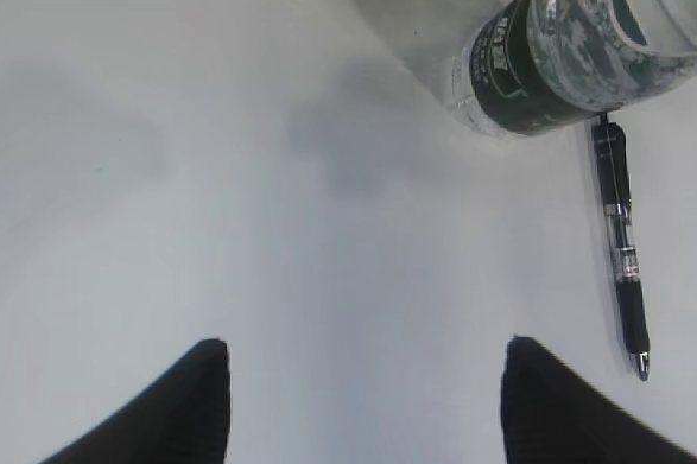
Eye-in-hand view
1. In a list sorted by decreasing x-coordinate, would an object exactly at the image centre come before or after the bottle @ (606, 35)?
after
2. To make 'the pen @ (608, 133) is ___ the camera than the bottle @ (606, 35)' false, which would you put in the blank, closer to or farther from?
closer to
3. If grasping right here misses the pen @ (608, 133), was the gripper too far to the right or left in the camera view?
left
